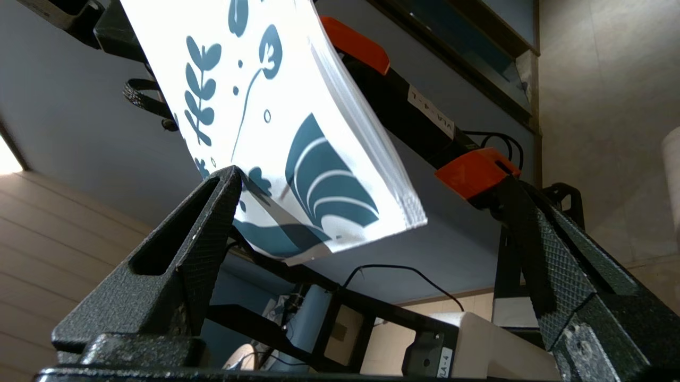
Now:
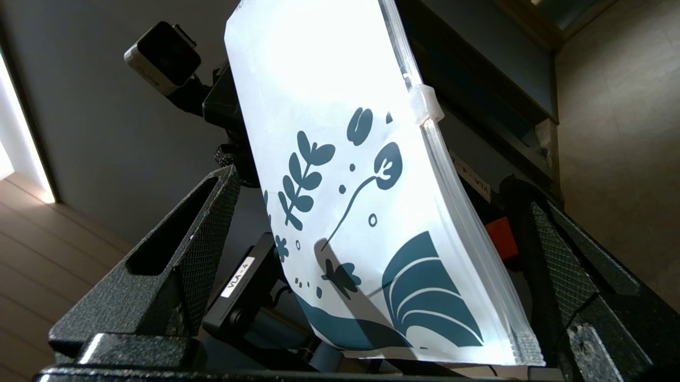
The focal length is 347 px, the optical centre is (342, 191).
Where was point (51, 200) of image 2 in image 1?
[18, 169]
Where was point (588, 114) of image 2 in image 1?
[570, 43]
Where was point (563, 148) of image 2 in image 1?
[543, 80]
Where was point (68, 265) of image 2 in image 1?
[49, 233]
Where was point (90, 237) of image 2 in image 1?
[68, 204]
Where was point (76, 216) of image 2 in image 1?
[49, 183]
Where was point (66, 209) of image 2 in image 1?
[37, 177]
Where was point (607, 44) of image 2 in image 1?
out of view
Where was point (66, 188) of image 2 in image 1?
[32, 155]
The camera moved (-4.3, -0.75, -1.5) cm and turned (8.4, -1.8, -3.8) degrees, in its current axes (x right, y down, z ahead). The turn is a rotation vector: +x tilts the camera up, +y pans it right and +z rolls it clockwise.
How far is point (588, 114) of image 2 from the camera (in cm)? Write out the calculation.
Same point in image 1: (570, 43)
Lens distortion: small
With the camera's turn undone = (570, 43) rotated by (-8.4, 1.8, 3.8) degrees = (582, 113)
Parallax in x = 582 − 588 = -6 px, too small to triangulate
Depth by eye ≈ 170.4 cm
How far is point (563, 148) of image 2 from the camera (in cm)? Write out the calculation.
Same point in image 1: (543, 80)
Lens distortion: small
With the camera's turn undone = (543, 80) rotated by (-8.4, 1.8, 3.8) degrees = (556, 146)
Parallax in x = 556 − 563 = -7 px, too small to triangulate
Depth by eye ≈ 170.8 cm
